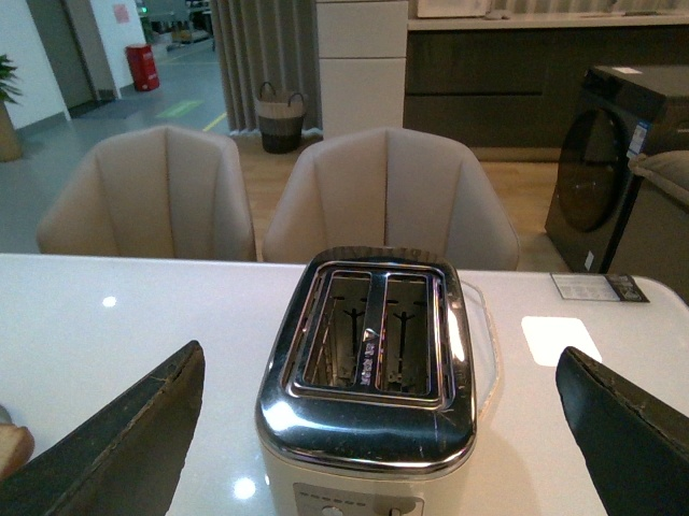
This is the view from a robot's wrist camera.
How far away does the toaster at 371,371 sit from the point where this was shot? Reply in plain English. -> Around 31.0 cm.
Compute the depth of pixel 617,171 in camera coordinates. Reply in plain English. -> About 169.6 cm.
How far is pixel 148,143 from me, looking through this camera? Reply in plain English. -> About 93.5 cm from the camera.
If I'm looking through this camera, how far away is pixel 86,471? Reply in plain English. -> 6.2 cm, roughly.
